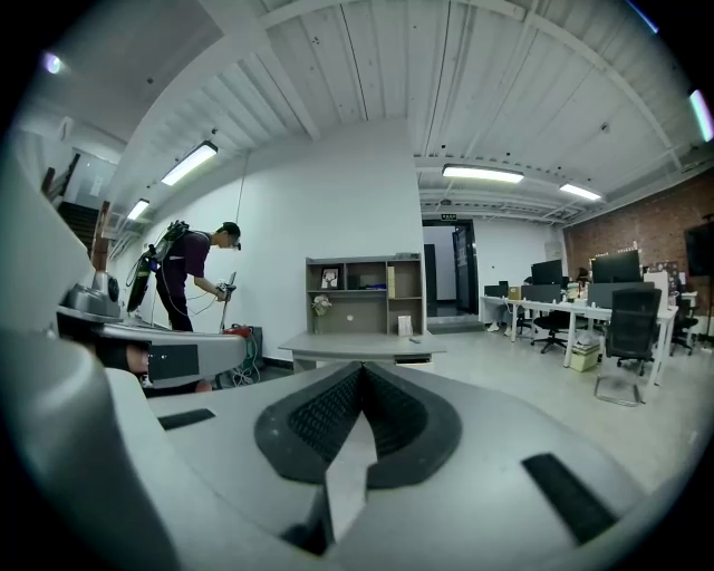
* **pixel (277,212) range from camera (feet):** 5
* **lens-to-desk at pixel (357,345) distance (feet):** 3
* **straight-line distance pixel (271,192) to pixel (514,245) (feet):** 17
